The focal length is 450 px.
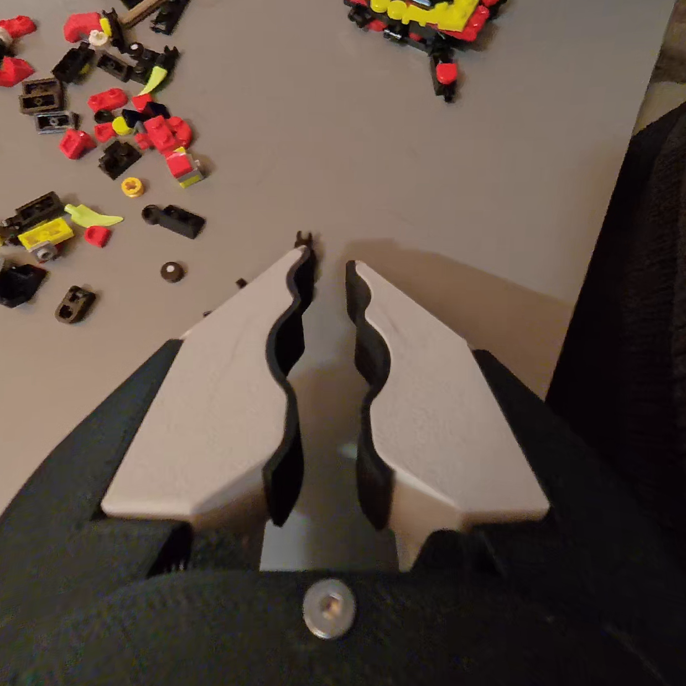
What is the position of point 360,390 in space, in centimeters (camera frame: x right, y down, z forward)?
(0.6, 1.5, 16.2)

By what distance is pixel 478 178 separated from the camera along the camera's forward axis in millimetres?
181

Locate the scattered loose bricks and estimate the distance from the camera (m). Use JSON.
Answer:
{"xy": [37, 118], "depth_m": 0.179}

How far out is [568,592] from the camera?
5.9 centimetres

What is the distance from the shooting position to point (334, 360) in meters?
0.164

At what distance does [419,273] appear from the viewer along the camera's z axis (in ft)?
0.563

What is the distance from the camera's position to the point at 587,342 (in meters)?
0.172

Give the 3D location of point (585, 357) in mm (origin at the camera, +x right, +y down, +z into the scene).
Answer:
(92, 4, 171)

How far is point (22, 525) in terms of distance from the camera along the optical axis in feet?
0.210

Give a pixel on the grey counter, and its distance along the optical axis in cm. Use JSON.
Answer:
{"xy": [439, 175], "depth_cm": 18.1}

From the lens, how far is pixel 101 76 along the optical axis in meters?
0.188

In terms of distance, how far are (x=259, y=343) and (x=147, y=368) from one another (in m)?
0.023

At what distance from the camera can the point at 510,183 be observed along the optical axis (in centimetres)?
18.0
